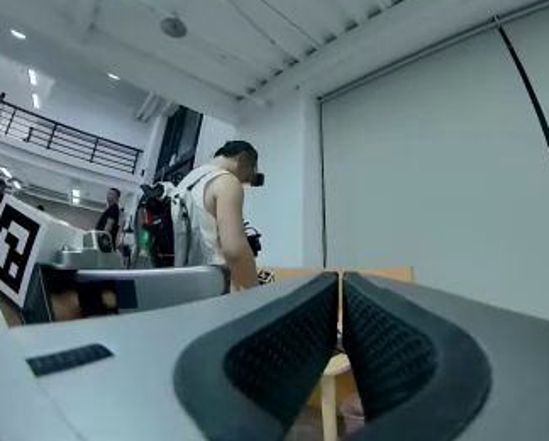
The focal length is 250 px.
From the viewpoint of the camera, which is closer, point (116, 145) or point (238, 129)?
point (238, 129)

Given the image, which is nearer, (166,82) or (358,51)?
(358,51)

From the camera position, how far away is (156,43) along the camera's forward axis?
207.6 centimetres

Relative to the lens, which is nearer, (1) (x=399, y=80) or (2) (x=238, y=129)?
(1) (x=399, y=80)

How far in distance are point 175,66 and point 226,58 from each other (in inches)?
24.05

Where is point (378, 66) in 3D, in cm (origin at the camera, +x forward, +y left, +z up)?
(174.6, -84.2, 126.9)

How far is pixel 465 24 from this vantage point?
111.4cm

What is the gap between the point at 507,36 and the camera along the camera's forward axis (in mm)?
936

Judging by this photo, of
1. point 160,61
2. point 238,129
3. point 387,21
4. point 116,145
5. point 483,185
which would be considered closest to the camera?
point 483,185

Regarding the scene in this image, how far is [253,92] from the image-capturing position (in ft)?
9.045

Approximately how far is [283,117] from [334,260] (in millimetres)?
1428

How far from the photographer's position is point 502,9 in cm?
87.7

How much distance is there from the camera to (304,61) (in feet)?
6.947

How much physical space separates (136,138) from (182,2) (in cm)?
646.8

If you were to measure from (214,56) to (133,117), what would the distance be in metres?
6.203

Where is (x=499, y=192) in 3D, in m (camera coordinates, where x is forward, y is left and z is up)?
(1.107, -1.258, 0.085)

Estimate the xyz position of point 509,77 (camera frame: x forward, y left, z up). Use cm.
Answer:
(98.3, -144.9, 82.5)

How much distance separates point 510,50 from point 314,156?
70.03 inches

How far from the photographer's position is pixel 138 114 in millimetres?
7047

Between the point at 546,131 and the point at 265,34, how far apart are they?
2292mm

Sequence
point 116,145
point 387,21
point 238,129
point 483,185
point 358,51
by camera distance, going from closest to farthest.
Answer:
point 483,185
point 387,21
point 358,51
point 238,129
point 116,145

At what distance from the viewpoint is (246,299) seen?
9.8 centimetres

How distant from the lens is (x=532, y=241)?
965 mm
